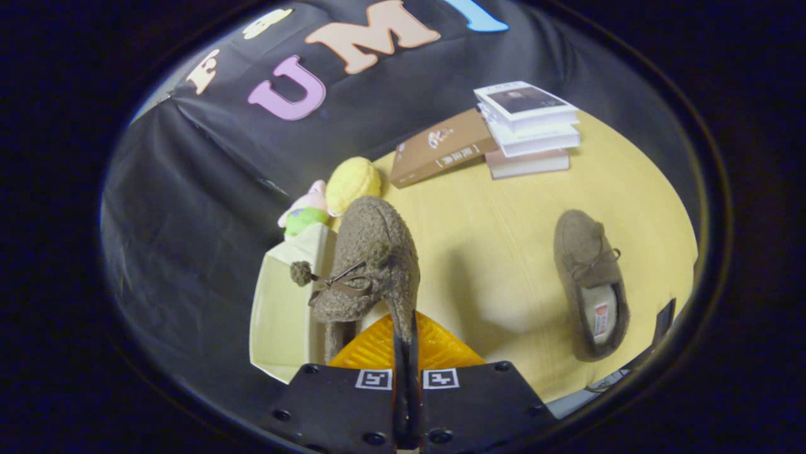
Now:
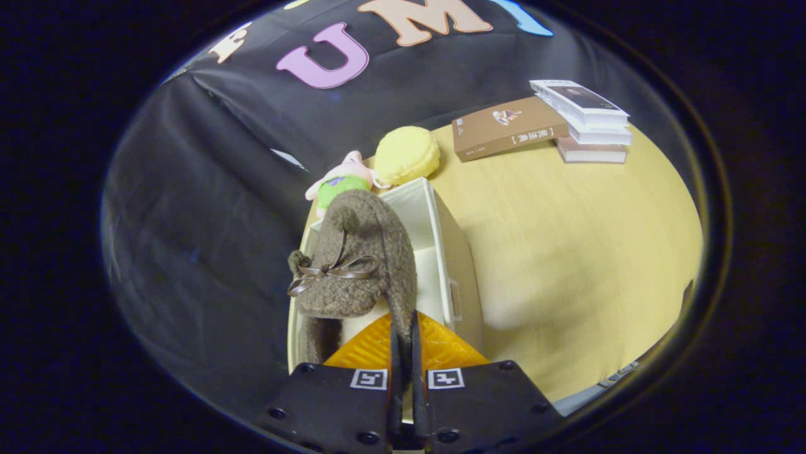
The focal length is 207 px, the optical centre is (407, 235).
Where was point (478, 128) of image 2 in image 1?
[413, 153]
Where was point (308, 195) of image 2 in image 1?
[281, 223]
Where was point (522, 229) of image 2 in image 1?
[435, 252]
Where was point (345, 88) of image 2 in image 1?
[309, 119]
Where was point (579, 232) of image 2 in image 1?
[493, 254]
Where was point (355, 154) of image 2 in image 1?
[319, 183]
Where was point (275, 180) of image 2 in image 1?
[259, 206]
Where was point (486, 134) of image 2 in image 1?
[417, 159]
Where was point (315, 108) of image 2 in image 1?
[286, 140]
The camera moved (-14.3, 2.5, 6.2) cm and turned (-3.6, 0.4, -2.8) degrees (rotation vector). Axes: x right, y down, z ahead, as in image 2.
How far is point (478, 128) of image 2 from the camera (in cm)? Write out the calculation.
In image 1: (413, 153)
Lens distortion: too large to triangulate
Estimated depth: about 40.0 cm
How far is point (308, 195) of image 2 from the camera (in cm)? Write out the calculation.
In image 1: (281, 223)
Lens distortion: too large to triangulate
Estimated depth: about 54.8 cm
